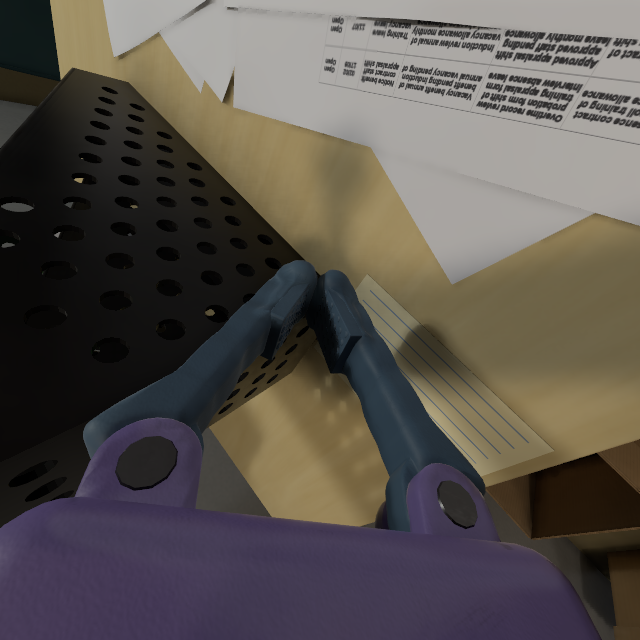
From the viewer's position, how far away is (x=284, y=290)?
107 millimetres

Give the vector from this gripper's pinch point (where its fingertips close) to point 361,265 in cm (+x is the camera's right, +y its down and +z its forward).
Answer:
(2.9, -1.8, 3.3)

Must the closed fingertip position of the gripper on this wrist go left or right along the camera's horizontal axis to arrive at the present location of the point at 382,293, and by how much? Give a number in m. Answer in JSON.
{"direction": "right", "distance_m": 0.040}

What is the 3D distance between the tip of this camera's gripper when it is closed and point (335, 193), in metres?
0.067

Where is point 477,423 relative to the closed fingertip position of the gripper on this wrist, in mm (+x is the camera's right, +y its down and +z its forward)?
(90, 71, 19)

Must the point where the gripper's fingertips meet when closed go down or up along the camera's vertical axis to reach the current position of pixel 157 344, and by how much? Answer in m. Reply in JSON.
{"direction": "down", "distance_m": 0.024}

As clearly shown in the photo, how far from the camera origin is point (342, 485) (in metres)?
0.251

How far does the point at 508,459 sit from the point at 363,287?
0.121 m

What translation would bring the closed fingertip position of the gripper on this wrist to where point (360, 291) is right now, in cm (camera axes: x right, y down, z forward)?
(2.9, -0.3, 3.9)

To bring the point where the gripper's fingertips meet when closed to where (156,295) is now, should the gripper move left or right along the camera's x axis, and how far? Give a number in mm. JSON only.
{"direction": "left", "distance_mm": 67}

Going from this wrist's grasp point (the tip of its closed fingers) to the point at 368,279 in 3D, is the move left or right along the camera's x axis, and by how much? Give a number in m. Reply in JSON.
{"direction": "right", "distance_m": 0.033}

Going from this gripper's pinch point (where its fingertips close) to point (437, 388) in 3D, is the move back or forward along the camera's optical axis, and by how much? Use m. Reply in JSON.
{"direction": "forward", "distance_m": 0.027}

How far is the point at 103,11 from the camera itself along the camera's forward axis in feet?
0.807

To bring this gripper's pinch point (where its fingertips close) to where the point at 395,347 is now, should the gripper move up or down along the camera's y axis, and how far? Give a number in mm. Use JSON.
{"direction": "down", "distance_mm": 31}

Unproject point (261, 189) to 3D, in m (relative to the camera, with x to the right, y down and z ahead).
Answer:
(-0.041, -0.092, 0.198)

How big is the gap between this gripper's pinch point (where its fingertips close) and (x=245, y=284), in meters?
0.040

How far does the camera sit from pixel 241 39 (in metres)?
0.168

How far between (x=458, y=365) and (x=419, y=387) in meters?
0.029

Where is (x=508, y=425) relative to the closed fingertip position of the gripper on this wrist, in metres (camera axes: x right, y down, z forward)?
(0.100, 0.068, 0.009)

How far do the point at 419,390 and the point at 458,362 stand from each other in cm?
3.1
